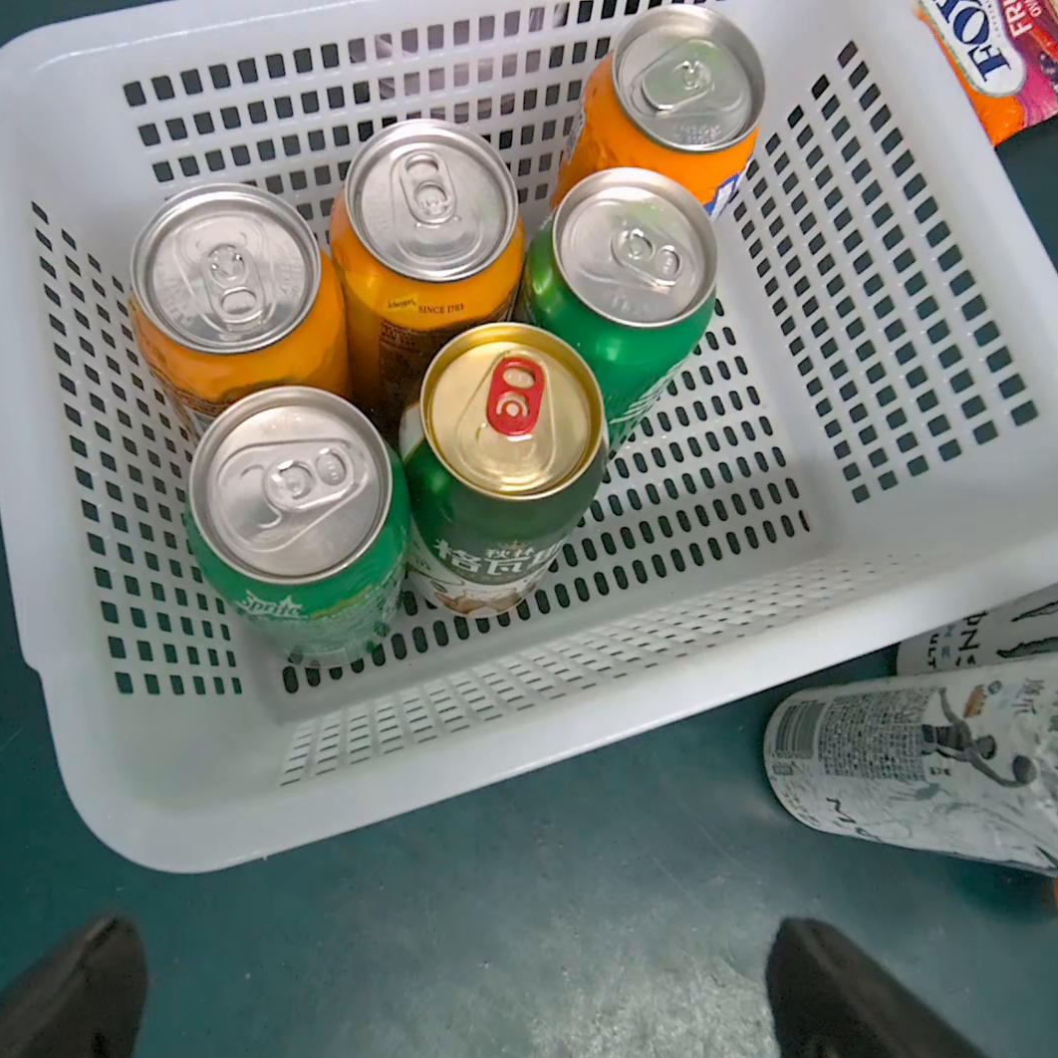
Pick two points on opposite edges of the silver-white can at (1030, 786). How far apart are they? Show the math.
True span ≈ 5.2 cm
Edges: (1029, 867), (1034, 657)
Apparent span = √((1034 - 1029)² + (867 - 657)²) = 210 px
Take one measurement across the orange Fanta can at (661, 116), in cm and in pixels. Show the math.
True span ≈ 5.9 cm
Edges: (586, 91), (754, 147)
Apparent span = √((754 - 586)² + (147 - 91)²) = 177 px
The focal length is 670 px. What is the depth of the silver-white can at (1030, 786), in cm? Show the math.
Depth = focal length · true span / apparent span = 670 · 5.2 / 210 = 16.6 cm
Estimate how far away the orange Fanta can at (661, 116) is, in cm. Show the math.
Depth = focal length · true span / apparent span = 670 · 5.9 / 177 = 22.3 cm
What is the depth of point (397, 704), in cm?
25.7
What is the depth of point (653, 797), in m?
0.288
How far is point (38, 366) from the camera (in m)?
0.204
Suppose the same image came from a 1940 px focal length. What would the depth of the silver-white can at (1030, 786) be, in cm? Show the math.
Depth = focal length · true span / apparent span = 1940 · 5.2 / 210 = 48.0 cm
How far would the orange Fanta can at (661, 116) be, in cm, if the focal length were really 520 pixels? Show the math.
Depth = focal length · true span / apparent span = 520 · 5.9 / 177 = 17.3 cm
